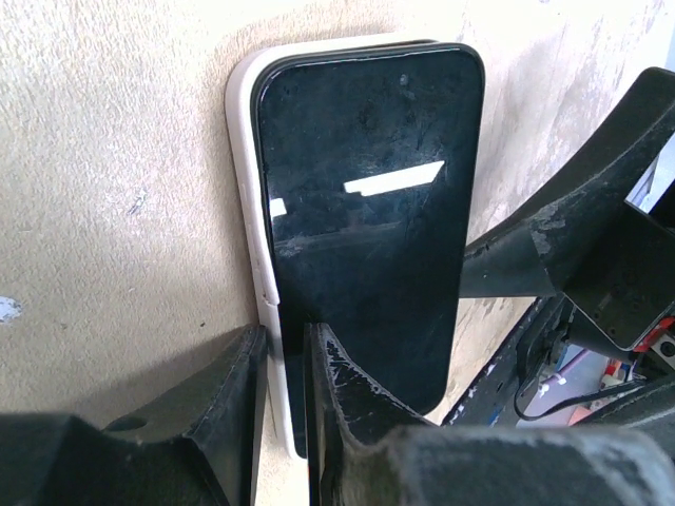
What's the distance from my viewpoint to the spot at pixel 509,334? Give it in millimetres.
369 mm

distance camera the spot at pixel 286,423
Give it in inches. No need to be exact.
6 in

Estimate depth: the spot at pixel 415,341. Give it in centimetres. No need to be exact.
18 cm

